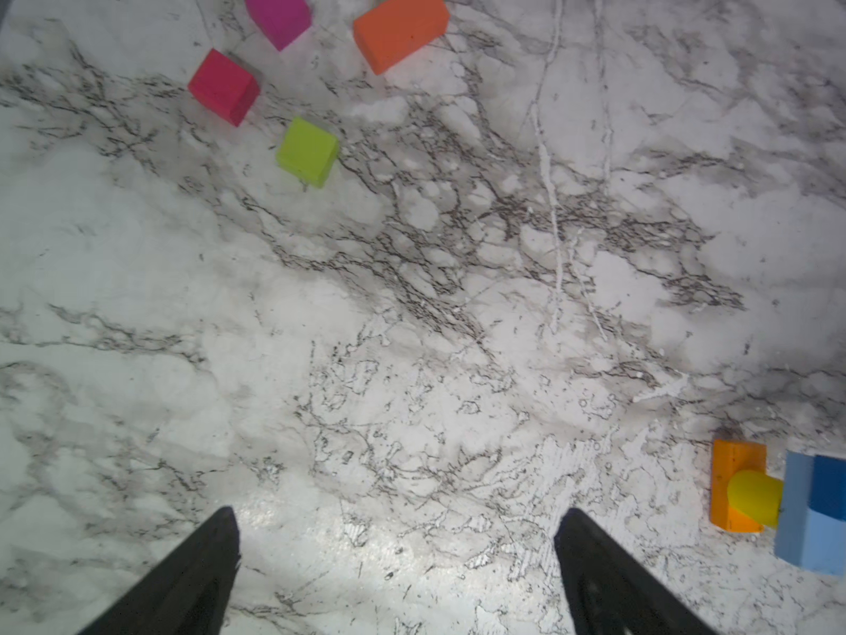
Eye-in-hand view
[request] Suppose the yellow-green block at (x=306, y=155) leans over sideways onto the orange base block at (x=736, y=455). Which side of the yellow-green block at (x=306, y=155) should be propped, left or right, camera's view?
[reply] right
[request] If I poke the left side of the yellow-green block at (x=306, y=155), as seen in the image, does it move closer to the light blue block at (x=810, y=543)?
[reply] yes
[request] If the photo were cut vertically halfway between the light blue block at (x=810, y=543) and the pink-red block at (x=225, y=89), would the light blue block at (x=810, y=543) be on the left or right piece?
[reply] right
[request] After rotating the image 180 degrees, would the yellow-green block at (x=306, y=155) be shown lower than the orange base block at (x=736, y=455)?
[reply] yes
